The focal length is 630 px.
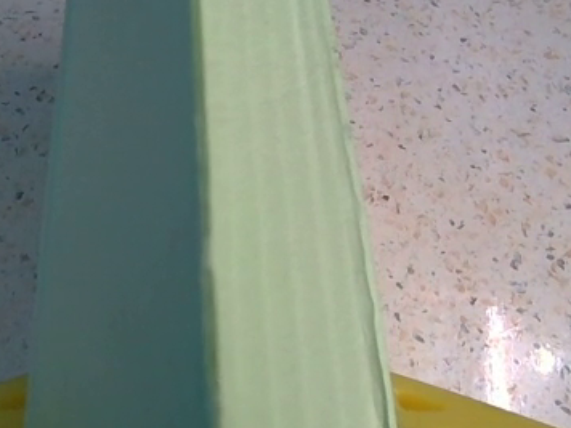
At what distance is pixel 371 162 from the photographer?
0.21 meters

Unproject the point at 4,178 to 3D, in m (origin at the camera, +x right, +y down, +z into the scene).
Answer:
(-0.087, -0.011, 0.184)

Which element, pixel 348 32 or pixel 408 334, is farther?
pixel 348 32

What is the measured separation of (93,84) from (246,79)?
0.069ft

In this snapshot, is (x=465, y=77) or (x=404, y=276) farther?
(x=465, y=77)

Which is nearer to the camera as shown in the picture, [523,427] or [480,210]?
[523,427]

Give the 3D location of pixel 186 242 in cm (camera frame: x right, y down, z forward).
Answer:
(-1.0, 0.3, 6.1)

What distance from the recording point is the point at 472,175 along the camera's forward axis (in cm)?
22.0

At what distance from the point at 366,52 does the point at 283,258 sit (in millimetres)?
189

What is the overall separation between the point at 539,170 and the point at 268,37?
0.18 metres

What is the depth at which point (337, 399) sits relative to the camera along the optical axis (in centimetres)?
6.3

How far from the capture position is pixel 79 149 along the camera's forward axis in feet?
0.24

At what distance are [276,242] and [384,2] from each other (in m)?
0.21

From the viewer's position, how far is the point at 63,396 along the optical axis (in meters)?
0.06

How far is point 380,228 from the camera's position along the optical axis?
0.20m

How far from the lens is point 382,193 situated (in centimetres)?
21.0

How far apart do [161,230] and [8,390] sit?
0.04m

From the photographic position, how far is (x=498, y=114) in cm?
23.6

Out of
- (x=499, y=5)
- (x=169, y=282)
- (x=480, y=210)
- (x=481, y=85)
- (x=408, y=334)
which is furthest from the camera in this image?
(x=499, y=5)

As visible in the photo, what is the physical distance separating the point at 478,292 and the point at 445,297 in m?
0.01

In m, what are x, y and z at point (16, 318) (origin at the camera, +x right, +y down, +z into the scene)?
(-0.074, 0.029, 0.166)

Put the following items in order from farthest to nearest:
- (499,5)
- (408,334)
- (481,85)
1. (499,5)
2. (481,85)
3. (408,334)

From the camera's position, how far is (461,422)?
78 mm
